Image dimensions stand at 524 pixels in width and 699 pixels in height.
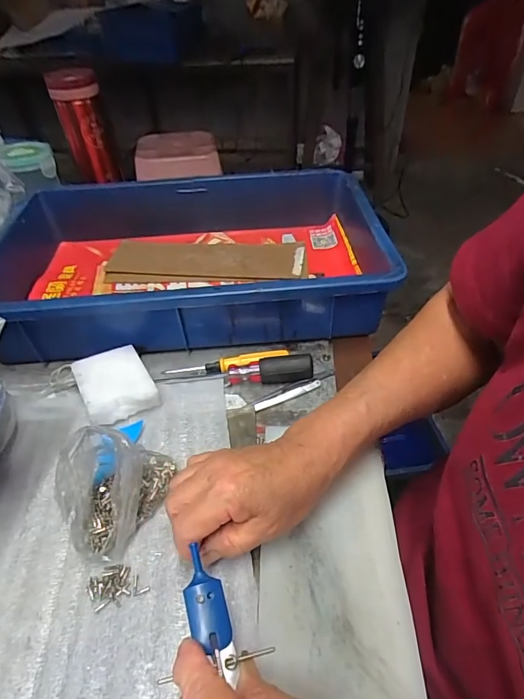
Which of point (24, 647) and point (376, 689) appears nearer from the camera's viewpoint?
point (376, 689)

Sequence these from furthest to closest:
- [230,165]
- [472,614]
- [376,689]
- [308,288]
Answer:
[230,165] → [308,288] → [472,614] → [376,689]

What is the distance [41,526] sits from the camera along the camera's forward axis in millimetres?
295

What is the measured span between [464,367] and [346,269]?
1.052 feet

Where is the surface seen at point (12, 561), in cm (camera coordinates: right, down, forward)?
(-17.2, 14.6, 27.4)

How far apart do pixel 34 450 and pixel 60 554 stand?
0.106 metres

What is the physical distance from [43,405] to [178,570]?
8.68 inches

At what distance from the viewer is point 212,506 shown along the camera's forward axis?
0.786 ft

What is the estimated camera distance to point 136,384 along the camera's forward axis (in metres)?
0.374

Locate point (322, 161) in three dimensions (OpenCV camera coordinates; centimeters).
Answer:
(31.8, -95.3, 234.8)

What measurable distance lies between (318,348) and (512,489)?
0.267 m

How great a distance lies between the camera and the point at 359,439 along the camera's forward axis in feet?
0.907

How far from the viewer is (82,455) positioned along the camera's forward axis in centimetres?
28.5

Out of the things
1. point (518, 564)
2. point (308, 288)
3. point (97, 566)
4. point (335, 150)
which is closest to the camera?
point (518, 564)

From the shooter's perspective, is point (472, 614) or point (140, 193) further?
point (140, 193)

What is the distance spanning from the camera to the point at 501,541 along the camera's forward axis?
195 mm

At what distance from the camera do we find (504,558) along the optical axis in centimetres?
19.1

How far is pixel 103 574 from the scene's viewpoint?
0.264m

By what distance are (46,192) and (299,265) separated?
1.164 ft

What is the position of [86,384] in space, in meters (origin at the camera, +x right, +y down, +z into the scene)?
(-0.154, 0.033, 0.374)

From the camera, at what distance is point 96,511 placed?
0.287m

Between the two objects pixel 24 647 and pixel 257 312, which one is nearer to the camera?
pixel 24 647

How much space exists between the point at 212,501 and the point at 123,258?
0.432m
